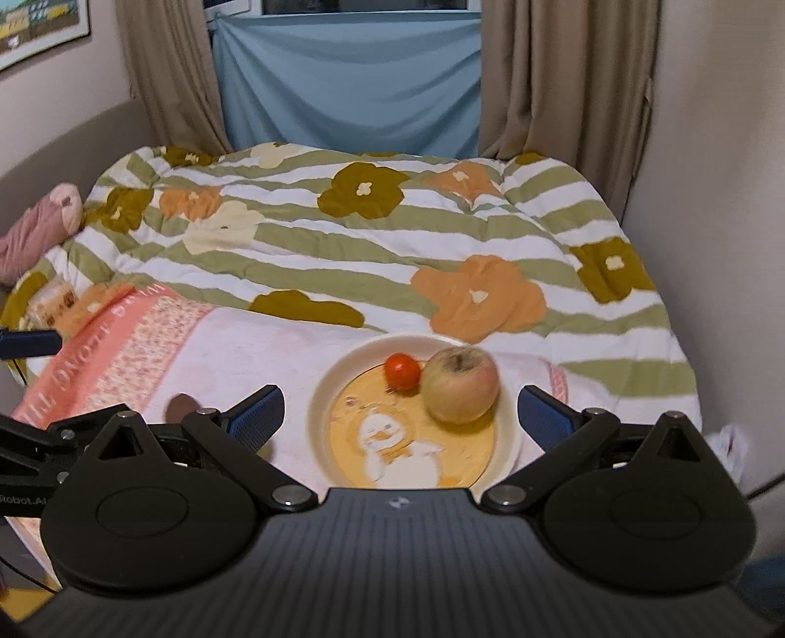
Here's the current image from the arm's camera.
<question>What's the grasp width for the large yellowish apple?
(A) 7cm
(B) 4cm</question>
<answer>(A) 7cm</answer>
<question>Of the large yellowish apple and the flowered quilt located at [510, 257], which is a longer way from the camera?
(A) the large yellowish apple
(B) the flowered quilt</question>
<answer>(B) the flowered quilt</answer>
